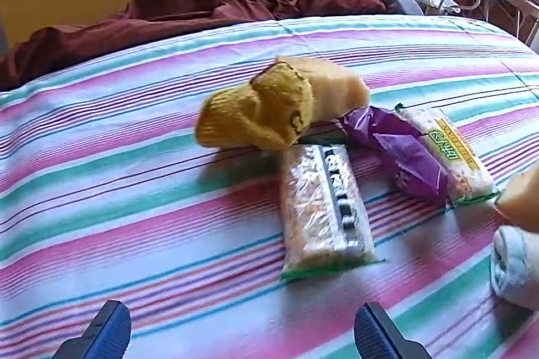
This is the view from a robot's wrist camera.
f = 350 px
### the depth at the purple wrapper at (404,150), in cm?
20.4 centimeters

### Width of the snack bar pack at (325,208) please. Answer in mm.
50 millimeters

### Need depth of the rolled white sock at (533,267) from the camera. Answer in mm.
153 millimeters

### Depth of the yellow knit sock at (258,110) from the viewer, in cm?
20.9 centimeters

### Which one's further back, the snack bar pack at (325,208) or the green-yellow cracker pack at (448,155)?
the green-yellow cracker pack

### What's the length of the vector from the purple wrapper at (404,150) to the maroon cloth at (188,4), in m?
0.386 meters

